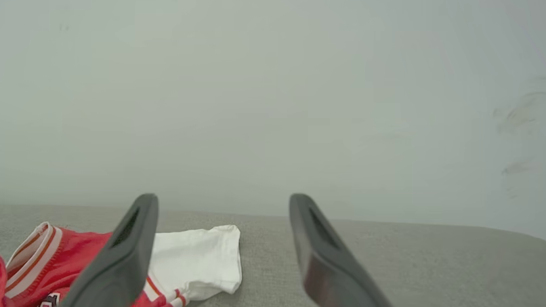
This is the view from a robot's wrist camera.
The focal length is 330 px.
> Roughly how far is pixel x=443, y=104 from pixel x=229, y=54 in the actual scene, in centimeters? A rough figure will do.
34
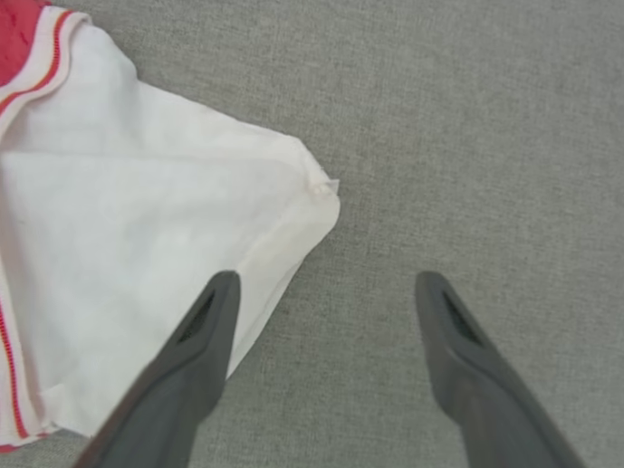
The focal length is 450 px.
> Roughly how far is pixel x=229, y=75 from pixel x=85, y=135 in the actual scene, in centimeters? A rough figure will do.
6
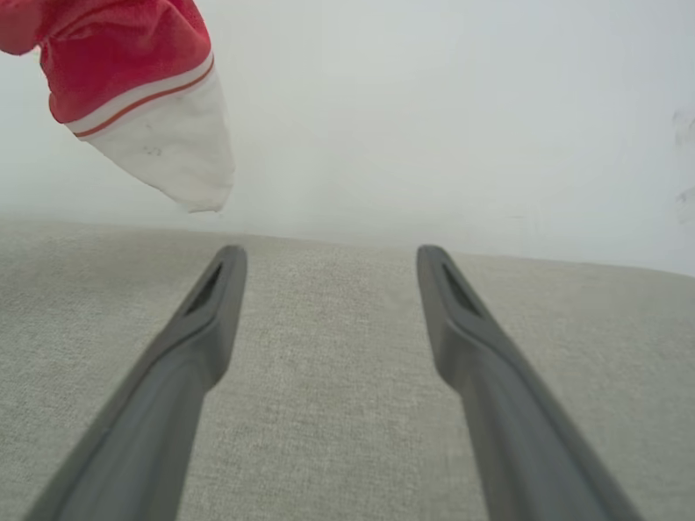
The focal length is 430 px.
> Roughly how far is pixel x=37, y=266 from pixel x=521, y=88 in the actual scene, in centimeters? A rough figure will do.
53
